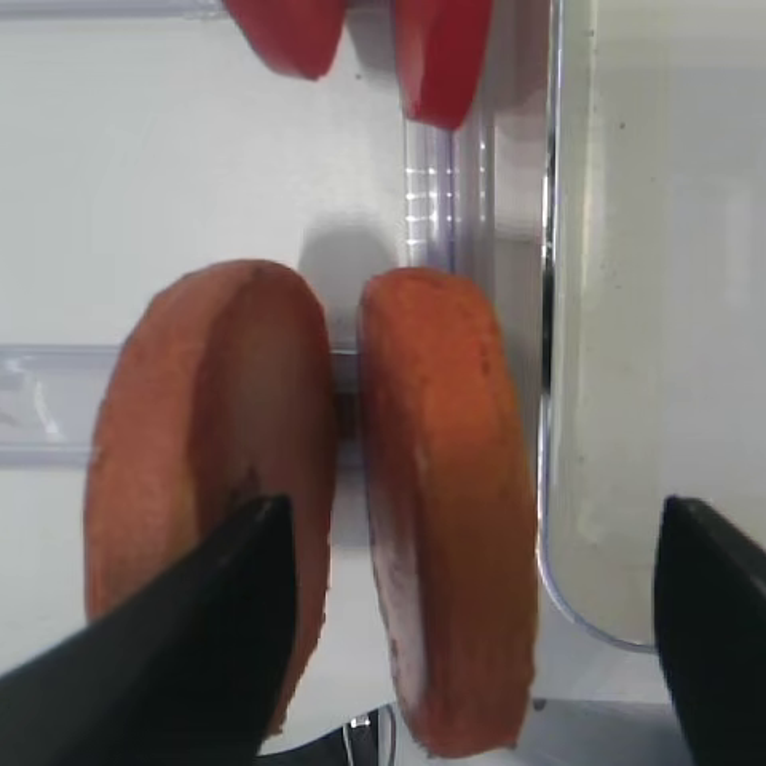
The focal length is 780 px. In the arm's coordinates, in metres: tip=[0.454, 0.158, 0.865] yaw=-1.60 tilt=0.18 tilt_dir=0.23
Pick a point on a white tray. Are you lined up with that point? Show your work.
White tray: pixel (559, 399)
Where the gripper would land: (477, 528)
Gap right in the image ≈ 0.019 m
Gap up in the image ≈ -0.002 m
Image right, in the arm's axes = (cos(yaw), sin(yaw)) = (cos(-1.60), sin(-1.60)) = (-0.029, -1.000)
Image up, in the arm's axes = (-sin(yaw), cos(yaw)) = (1.000, -0.029)
Move = gap right × image right + gap up × image up = 0.019 × (-0.029, -1.000) + (-0.002) × (1.000, -0.029) = (-0.003, -0.019) m
Target = tip + move = (0.454, 0.158) + (-0.003, -0.019) = (0.451, 0.139) m
Length of the move = √((-0.003)² + (-0.019)²) = 0.019 m
Lined up (within 0.02 m)? 0.019 < 0.02, so yes
